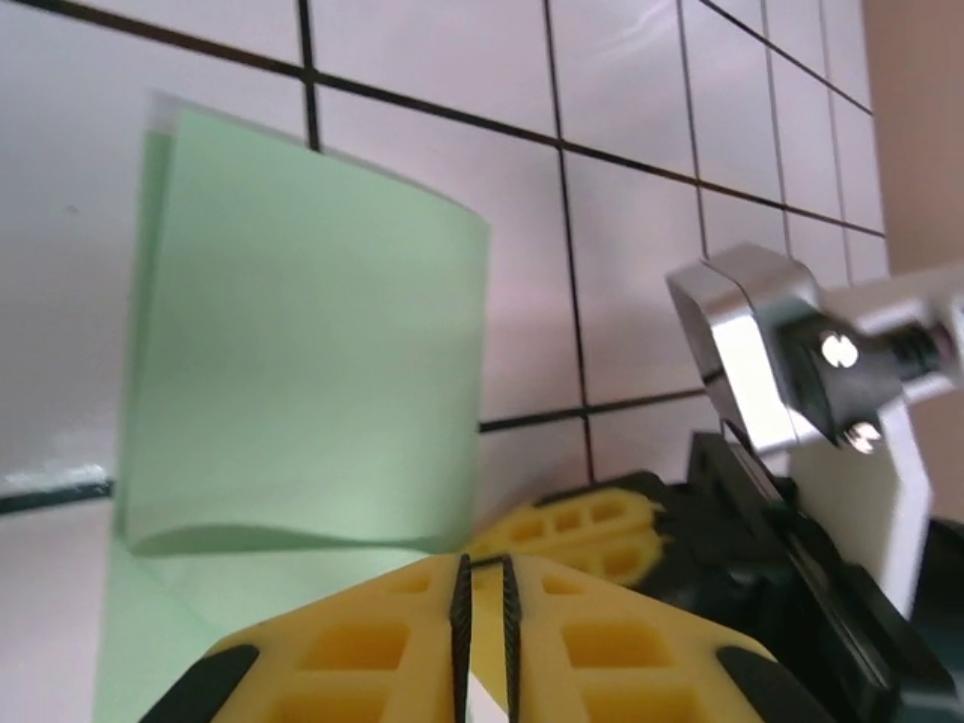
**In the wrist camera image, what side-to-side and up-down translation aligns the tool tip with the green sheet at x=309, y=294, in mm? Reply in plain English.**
Move 45mm to the left and 21mm up.

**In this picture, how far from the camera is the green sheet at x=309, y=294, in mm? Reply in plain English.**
Roughly 153mm from the viewpoint.

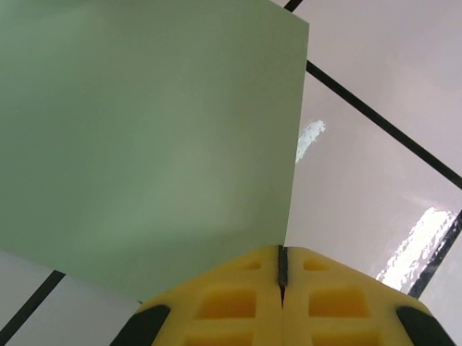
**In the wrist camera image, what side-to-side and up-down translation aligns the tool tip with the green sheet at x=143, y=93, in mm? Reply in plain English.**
Move 50mm to the left and 26mm up.

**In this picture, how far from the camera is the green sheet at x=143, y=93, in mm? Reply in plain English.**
Roughly 131mm from the viewpoint.

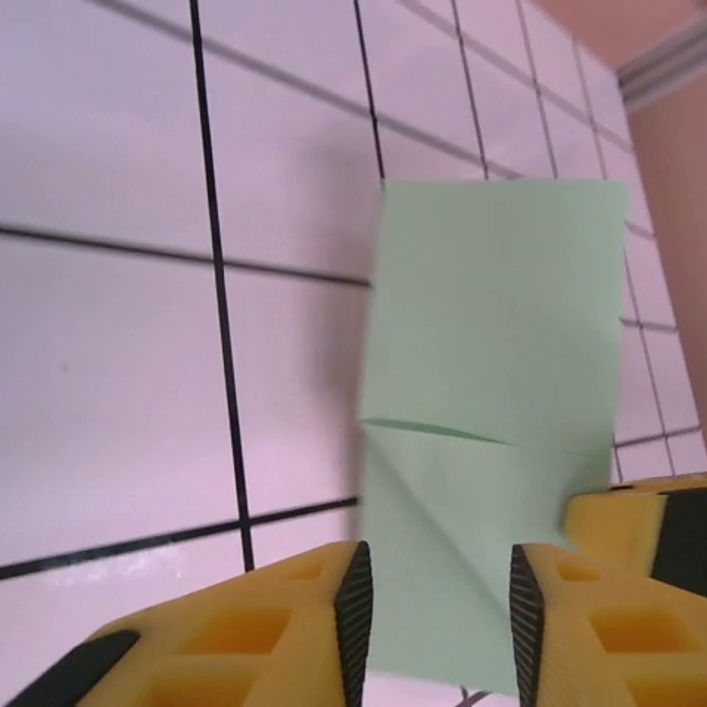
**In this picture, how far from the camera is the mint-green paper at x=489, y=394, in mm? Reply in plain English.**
Roughly 218mm from the viewpoint.

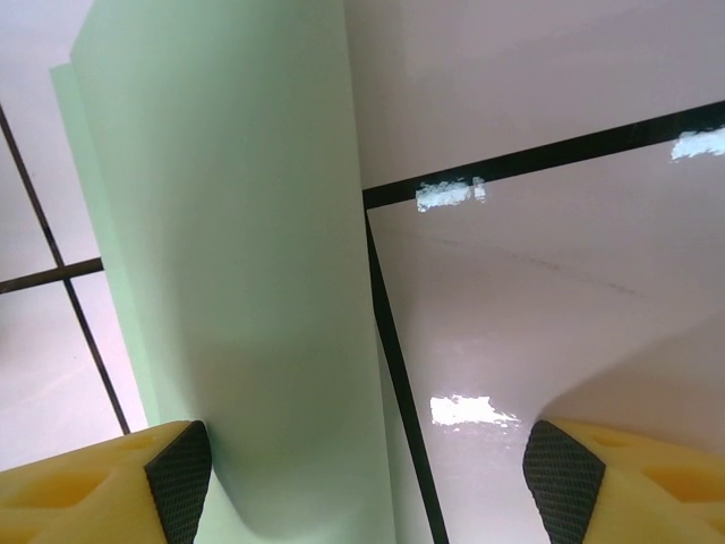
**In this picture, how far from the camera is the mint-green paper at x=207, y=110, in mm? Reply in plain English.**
Roughly 90mm from the viewpoint.

